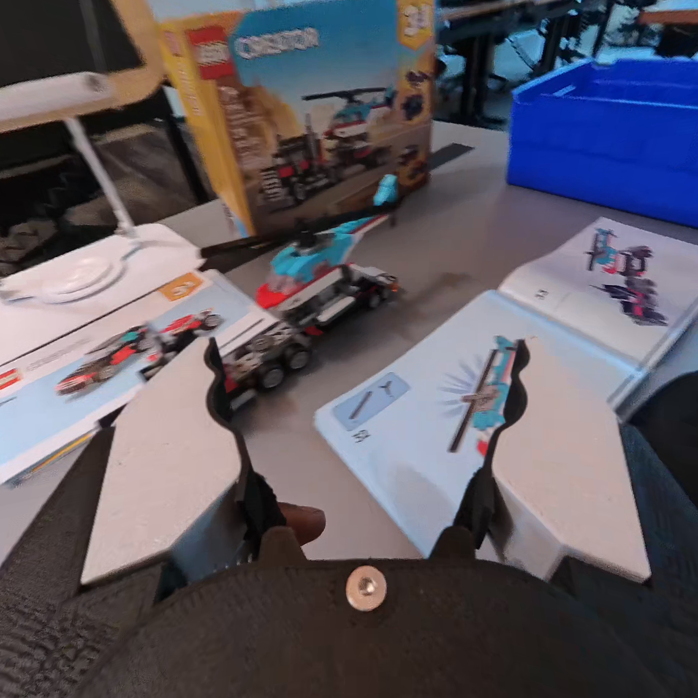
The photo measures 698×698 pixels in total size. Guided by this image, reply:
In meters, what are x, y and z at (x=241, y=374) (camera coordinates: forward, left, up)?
(0.246, 0.074, -0.018)

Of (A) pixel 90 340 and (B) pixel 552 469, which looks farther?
(A) pixel 90 340

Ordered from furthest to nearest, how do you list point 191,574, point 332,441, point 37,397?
1. point 37,397
2. point 332,441
3. point 191,574

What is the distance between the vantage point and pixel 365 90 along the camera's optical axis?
361mm

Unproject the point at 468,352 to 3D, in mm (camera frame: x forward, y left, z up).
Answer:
(251, -91, -3)

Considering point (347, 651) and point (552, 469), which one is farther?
point (552, 469)

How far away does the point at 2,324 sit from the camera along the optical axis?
350mm

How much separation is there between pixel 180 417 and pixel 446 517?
150 millimetres

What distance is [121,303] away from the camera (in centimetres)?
35.2

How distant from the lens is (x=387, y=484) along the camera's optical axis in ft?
0.640

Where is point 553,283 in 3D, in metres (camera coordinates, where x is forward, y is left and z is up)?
(0.287, -0.181, 0.057)

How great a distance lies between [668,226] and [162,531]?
49.2 centimetres

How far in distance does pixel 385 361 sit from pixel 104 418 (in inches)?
7.13

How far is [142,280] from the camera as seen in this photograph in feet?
1.245

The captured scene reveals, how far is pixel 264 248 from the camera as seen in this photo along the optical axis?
0.406m

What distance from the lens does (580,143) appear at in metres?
0.359

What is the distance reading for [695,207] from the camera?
31.9cm

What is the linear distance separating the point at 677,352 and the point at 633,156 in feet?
0.754

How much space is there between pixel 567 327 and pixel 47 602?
11.92 inches

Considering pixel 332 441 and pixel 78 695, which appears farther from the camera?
pixel 332 441

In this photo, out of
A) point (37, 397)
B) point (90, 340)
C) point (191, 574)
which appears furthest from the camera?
point (90, 340)

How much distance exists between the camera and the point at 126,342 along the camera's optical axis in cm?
31.2

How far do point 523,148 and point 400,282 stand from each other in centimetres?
25.6
